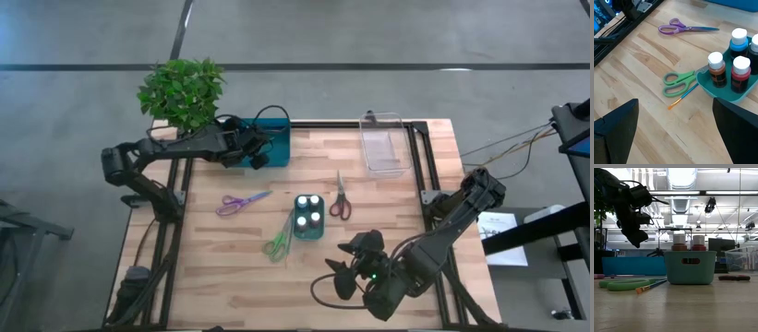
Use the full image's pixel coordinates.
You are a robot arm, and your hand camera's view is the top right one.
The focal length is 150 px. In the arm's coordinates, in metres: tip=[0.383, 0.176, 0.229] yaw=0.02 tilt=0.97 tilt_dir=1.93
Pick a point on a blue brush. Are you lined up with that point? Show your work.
Blue brush: at (682, 96)
Spot straight below the gripper: (721, 144)
Gap right in the image: about -0.074 m
Gap up in the image: about 0.115 m
Image right, in the arm's axes = (cos(yaw), sin(yaw)) = (cos(0.02), sin(0.02)) = (1.000, 0.020)
Image up, in the arm's axes = (-sin(yaw), cos(yaw)) = (-0.020, 1.000)
Move = gap right * image right + gap up * image up = -0.074 * (1.000, 0.020) + 0.115 * (-0.020, 1.000) = (-0.076, 0.114) m
New position = tip + move = (0.383, 0.176) + (-0.076, 0.114) = (0.307, 0.290) m
Distance to move = sqrt((-0.076)^2 + 0.114^2) = 0.137 m
Lined up (within 0.02 m)? 0.137 >= 0.02, so no
